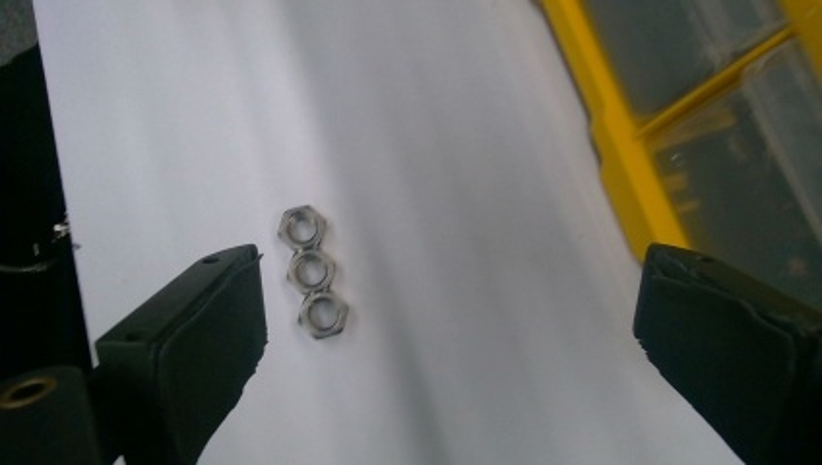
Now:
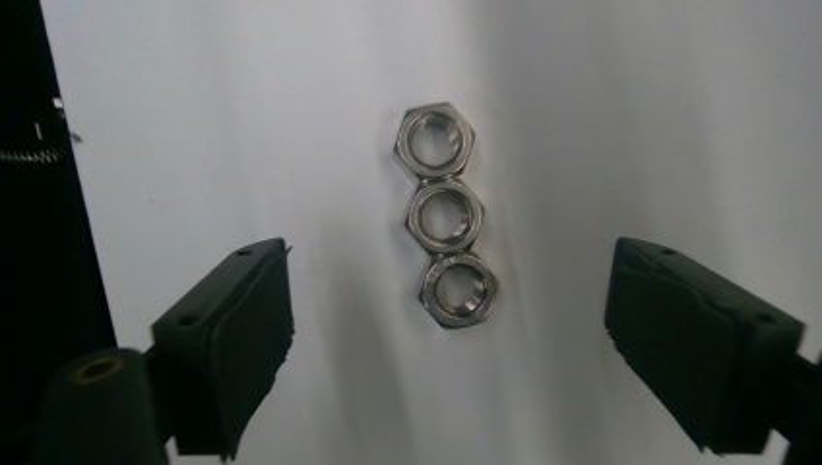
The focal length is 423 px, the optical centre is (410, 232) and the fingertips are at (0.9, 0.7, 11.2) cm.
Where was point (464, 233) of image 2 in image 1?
[323, 279]
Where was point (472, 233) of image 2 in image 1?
[328, 279]
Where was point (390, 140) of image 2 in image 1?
[276, 229]
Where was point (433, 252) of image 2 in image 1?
[306, 292]
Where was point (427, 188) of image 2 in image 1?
[299, 255]
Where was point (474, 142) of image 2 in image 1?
[327, 226]
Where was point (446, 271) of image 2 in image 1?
[315, 303]
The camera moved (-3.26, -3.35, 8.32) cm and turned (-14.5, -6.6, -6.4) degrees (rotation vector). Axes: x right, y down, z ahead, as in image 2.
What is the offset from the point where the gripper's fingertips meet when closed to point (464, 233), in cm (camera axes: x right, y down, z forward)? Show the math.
In image 1: (323, 279)
Lens distortion: small
With the camera's turn undone = (323, 279) rotated by (14.5, 6.6, 6.4) degrees = (374, 164)
Disparity in x = 374 - 464 = -90 px
Pixels from centre = 374 - 410 = -36 px
Depth = (focal length * move right - pixels from centre * move ahead) / disparity = (423 * (-3.26) - (-36) * 8.32) / (-90) = (-1378.98 - (-299.52)) / (-90) = -1079.46 / (-90) = 12.0 cm
Right of the camera = (x - centre x) * depth / focal length = (464 - 410) * 12.0 / 423 = 1.5 cm
Down from the camera = (y - centre y) * depth / focal length = (233 - 232) * 12.0 / 423 = 0.0 cm
From the fingertips = (right, down, depth) - fingertips = (1.5, 0.0, 12.0) - (0.9, 0.7, 11.2) = (0.6, -0.7, 0.8) cm
Would the fingertips close on that exact spot? maybe
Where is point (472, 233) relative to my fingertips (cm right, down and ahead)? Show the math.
In image 1: (328, 279)
Lens distortion: small
With the camera's turn undone = (328, 279) rotated by (14.5, 6.6, 6.4) degrees = (379, 165)
Disparity in x = 379 - 472 = -93 px
Pixels from centre = 379 - 410 = -31 px
Depth = (focal length * move right - pixels from centre * move ahead) / disparity = (423 * (-3.26) - (-31) * 8.32) / (-93) = (-1378.98 - (-257.92)) / (-93) = -1121.06 / (-93) = 12.1 cm
Right of the camera = (x - centre x) * depth / focal length = (472 - 410) * 12.1 / 423 = 1.8 cm
Down from the camera = (y - centre y) * depth / focal length = (233 - 232) * 12.1 / 423 = 0.0 cm
From the fingertips = (right, down, depth) - fingertips = (1.8, 0.0, 12.1) - (0.9, 0.7, 11.2) = (0.9, -0.7, 0.9) cm
Would the fingertips close on that exact spot? maybe
